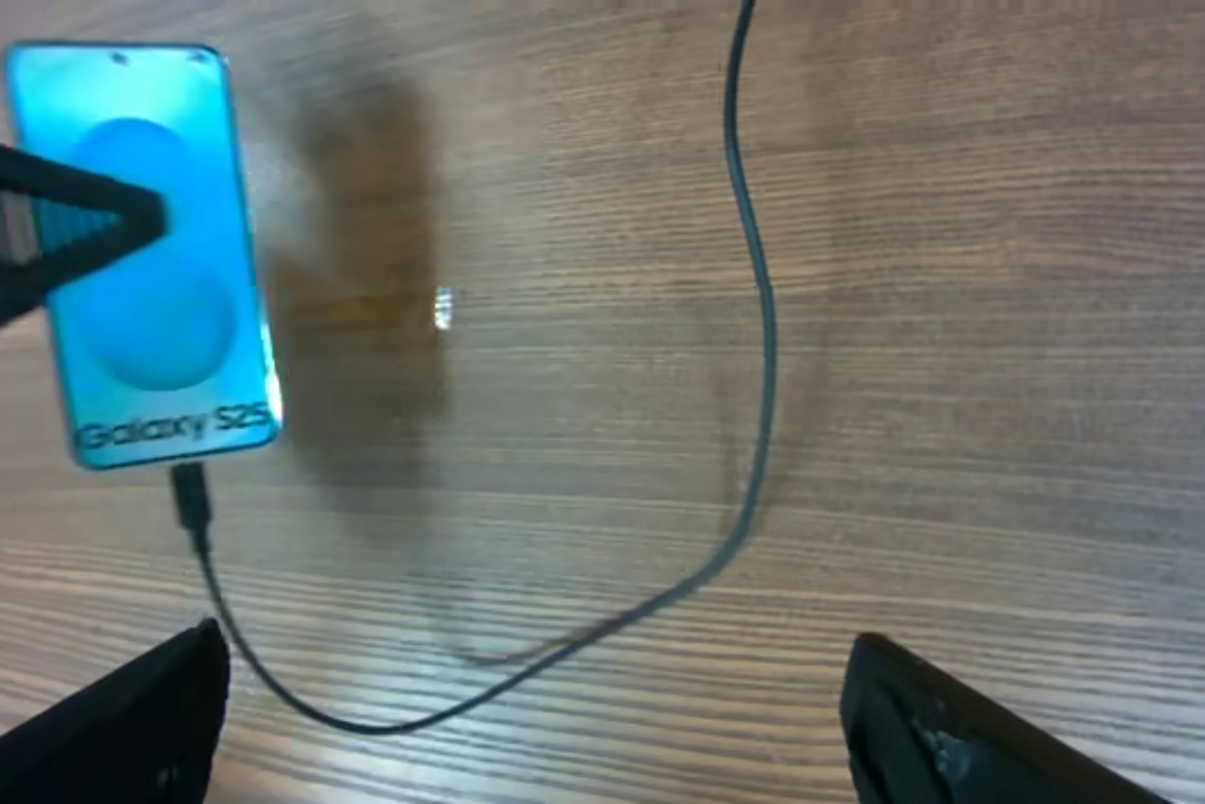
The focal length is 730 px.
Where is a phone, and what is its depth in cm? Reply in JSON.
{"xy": [123, 112], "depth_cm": 23.9}
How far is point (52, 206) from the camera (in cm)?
23.0
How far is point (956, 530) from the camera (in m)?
0.265
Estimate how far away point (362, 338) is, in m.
0.338
